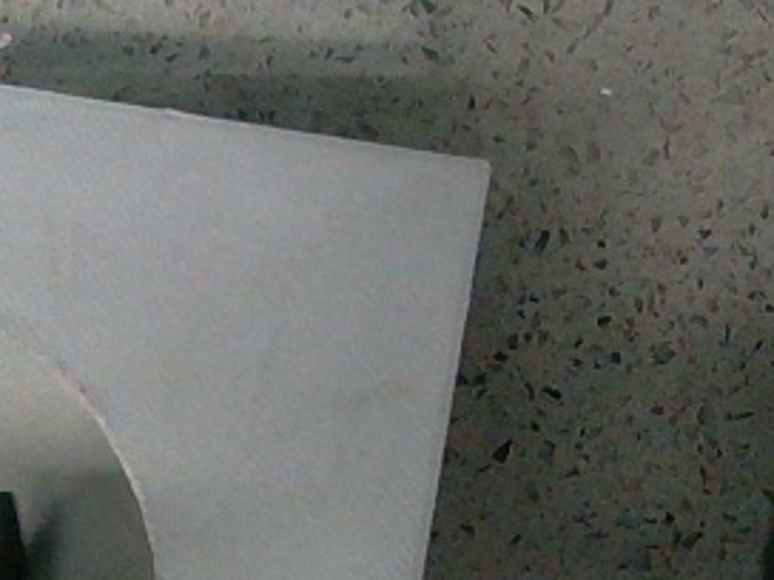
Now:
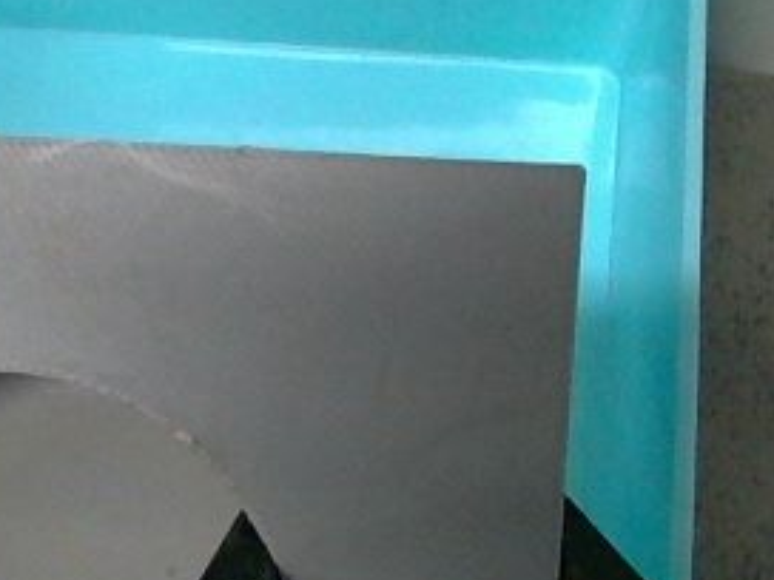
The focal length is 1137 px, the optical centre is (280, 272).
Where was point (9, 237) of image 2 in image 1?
moved
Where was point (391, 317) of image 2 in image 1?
moved
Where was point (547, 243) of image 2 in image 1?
moved
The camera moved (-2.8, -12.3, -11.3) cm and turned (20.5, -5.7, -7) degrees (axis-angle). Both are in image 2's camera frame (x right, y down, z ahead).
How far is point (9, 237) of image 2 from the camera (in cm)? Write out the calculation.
Match in image 1: it moved, so can't triangulate
Depth: about 8.9 cm
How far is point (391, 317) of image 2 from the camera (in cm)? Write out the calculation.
Match in image 1: it moved, so can't triangulate
Depth: about 8.4 cm
